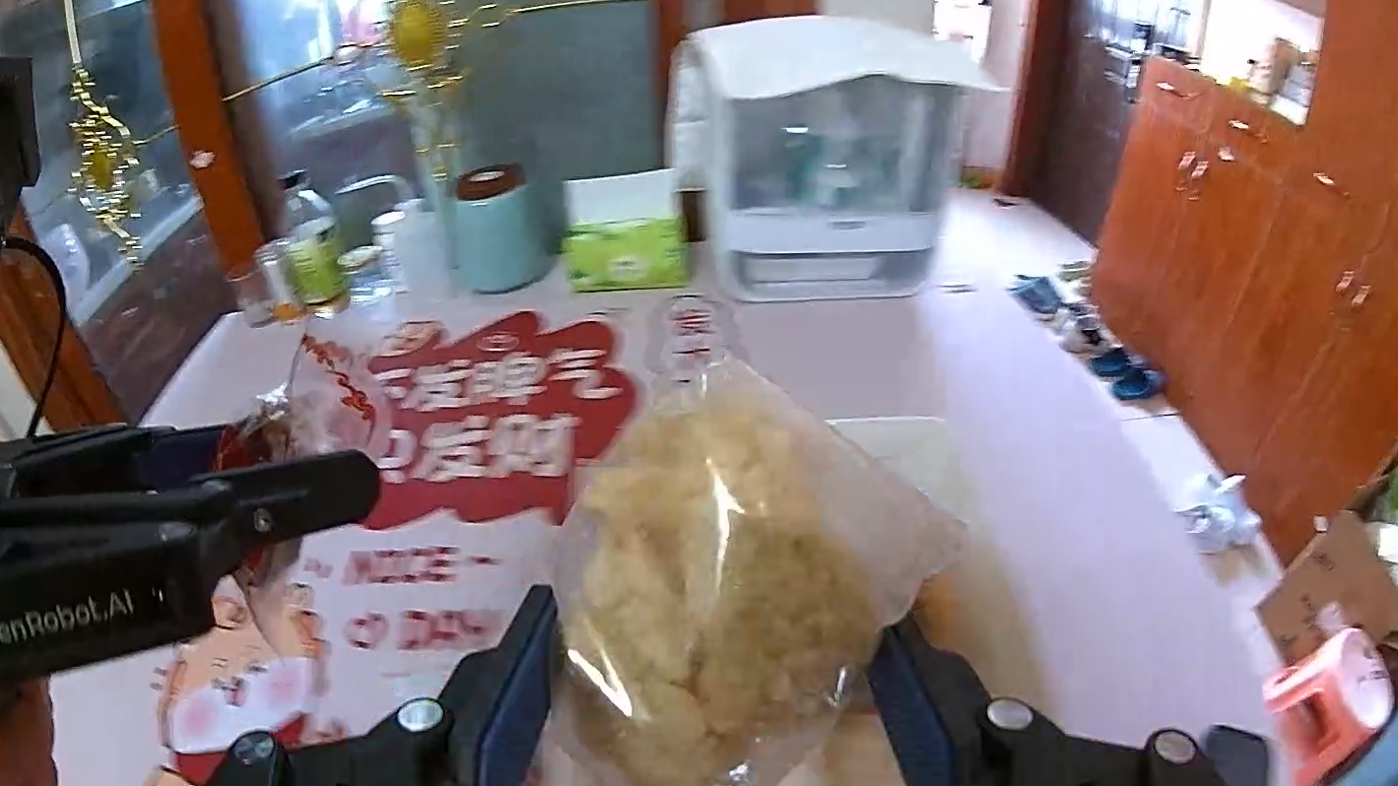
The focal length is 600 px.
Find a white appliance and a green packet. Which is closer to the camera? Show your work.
White appliance: pixel (817, 131), depth ≈ 51.7 cm
Green packet: pixel (641, 251), depth ≈ 63.0 cm
Compare the depths: 51.7 < 63.0
Closer: white appliance
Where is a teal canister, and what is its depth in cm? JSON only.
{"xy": [499, 242], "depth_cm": 62.9}
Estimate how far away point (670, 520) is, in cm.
9.5
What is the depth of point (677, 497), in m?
0.096
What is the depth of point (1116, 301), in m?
1.789
